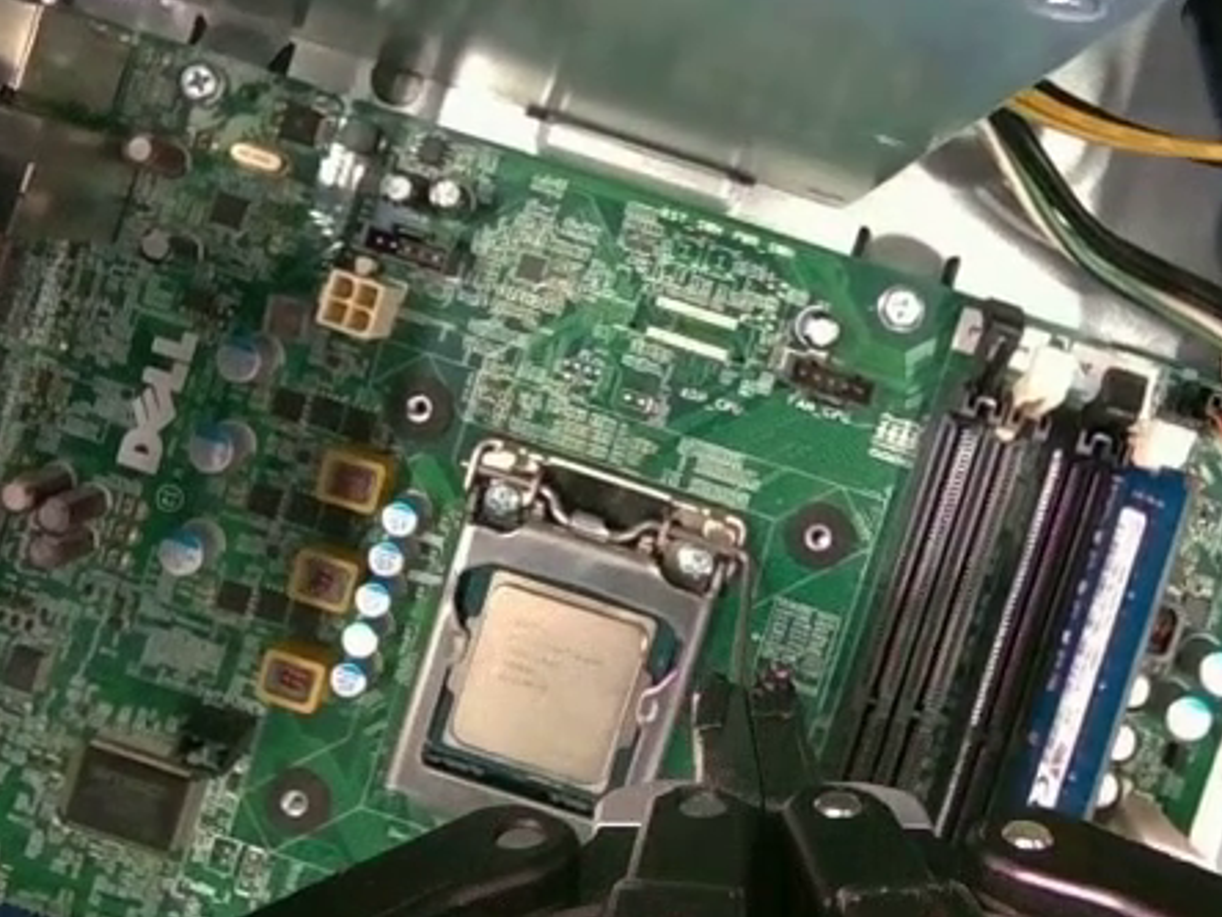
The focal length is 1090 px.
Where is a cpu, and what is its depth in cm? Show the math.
Location: (554, 670)
Endpoints: (520, 770), (578, 595)
Span in the image = √((578 - 520)² + (770 - 595)²) = 184 px
Actual span ≈ 3.3 cm
Depth = focal length × actual span / span in the image = 1090 × 3.3 / 184 = 19.5 cm
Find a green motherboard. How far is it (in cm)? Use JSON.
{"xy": [606, 318], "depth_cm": 19.8}
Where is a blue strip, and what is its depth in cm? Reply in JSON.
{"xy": [1099, 623], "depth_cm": 17.6}
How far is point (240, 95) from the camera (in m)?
0.20
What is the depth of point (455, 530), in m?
0.20
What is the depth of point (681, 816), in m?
0.10
